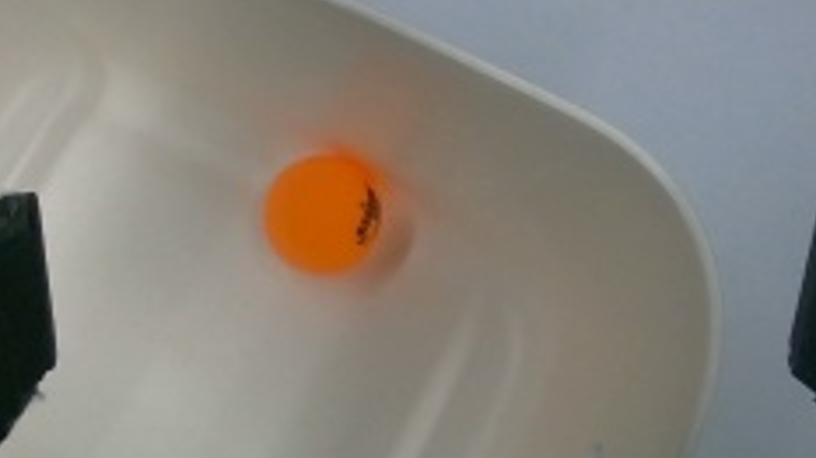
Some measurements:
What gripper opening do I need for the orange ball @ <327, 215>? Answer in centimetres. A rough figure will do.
4 centimetres

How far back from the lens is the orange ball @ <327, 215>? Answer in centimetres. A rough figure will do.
25 centimetres

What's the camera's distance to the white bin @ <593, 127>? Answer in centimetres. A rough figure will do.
13 centimetres

